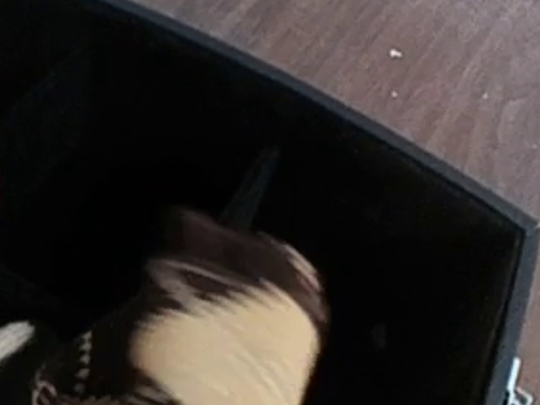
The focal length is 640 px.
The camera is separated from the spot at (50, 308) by 15.4 centimetres.
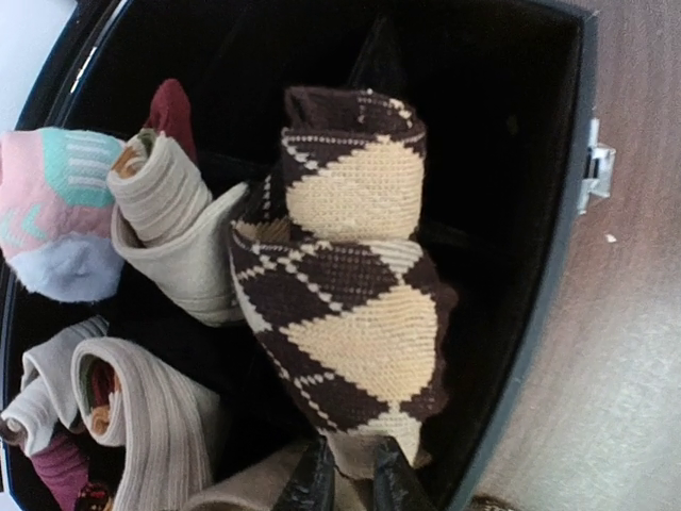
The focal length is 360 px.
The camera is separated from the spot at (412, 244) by 9.7 centimetres.
